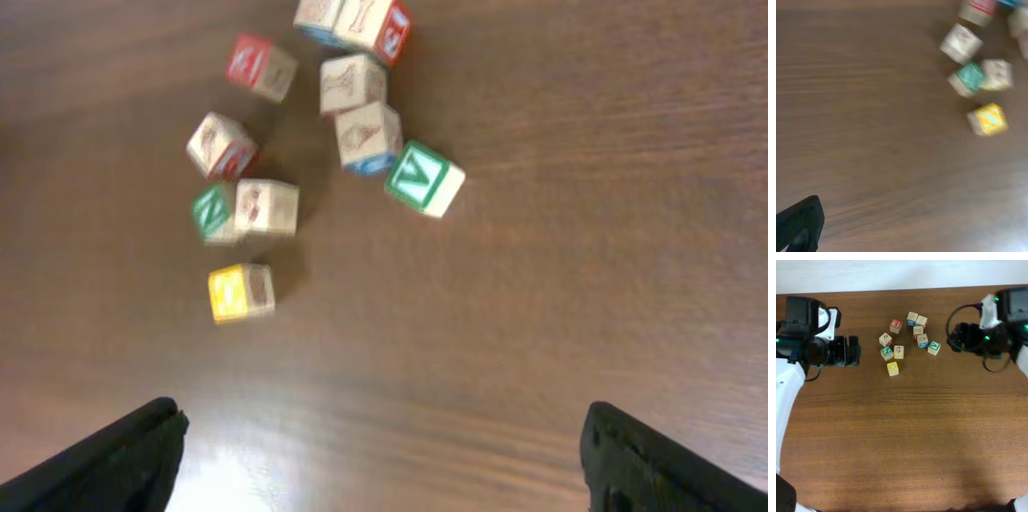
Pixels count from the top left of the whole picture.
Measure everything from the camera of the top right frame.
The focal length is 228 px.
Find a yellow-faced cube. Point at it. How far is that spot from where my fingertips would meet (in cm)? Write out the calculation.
Where the fingertips would meet: at (934, 207), depth: about 9.5 cm
Yellow-faced cube: at (987, 120), depth: about 28.5 cm
Ahead = object depth - fingertip depth = 28.5 - 9.5 = 19.0 cm
Right of the fingertips: about 6.5 cm
Down from the fingertips: about -4.2 cm
Total distance = sqrt(ahead^2 + right^2 + down^2) = sqrt(19.0^2 + 6.5^2 + (-4.2)^2) = 20.5 cm
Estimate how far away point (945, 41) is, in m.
0.312
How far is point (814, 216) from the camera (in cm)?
8.8
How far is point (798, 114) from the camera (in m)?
0.265
